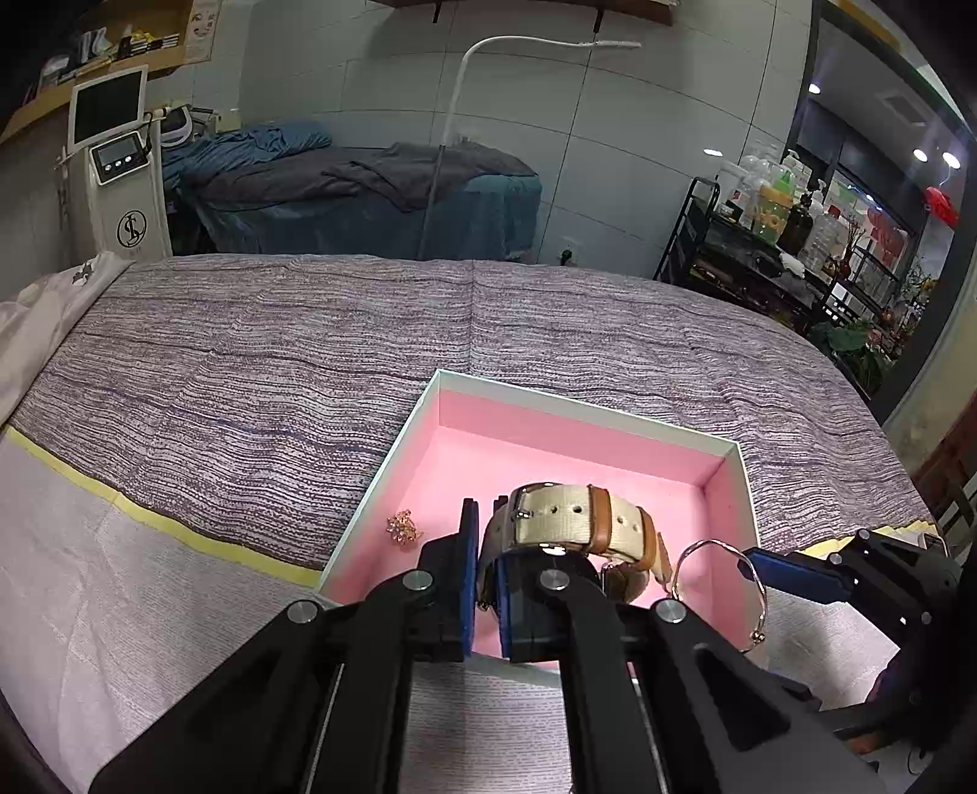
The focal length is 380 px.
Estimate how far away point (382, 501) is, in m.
0.178
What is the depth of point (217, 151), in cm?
91.2
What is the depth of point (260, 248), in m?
1.012
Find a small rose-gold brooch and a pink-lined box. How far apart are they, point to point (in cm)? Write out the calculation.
Small rose-gold brooch: at (403, 529), depth ≈ 19.4 cm
Pink-lined box: at (727, 452), depth ≈ 20.7 cm
Offset across the image ≈ 20.5 cm
Depth offset = 20.7 - 19.4 = 1.3 cm
Straight-line distance = √(offset across the image² + depth offset²) = √(20.5² + 1.3²) = 20.5 cm
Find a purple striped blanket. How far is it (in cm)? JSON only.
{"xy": [306, 367], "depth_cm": 28.1}
